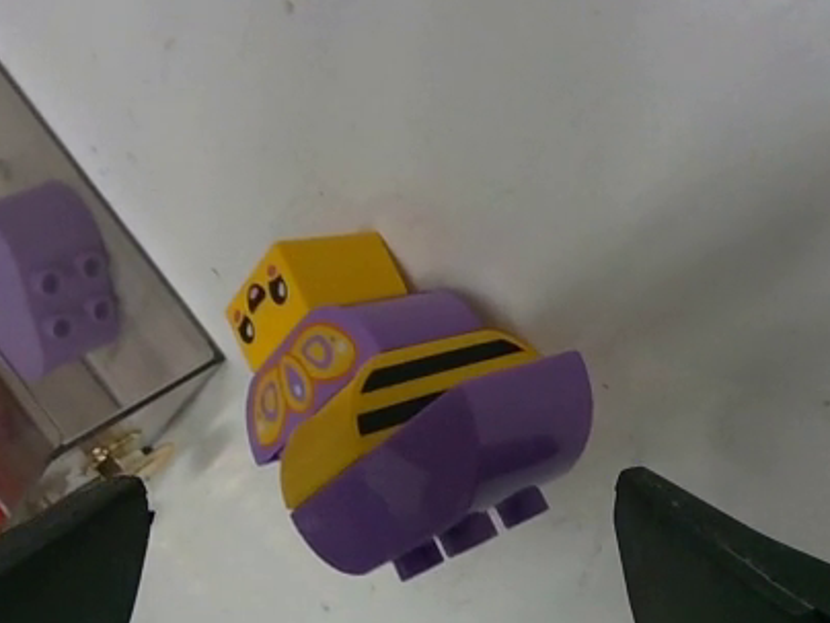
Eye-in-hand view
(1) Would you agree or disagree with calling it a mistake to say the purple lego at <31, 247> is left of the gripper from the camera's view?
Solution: Disagree
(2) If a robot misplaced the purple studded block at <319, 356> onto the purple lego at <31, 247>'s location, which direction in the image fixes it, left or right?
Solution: Right
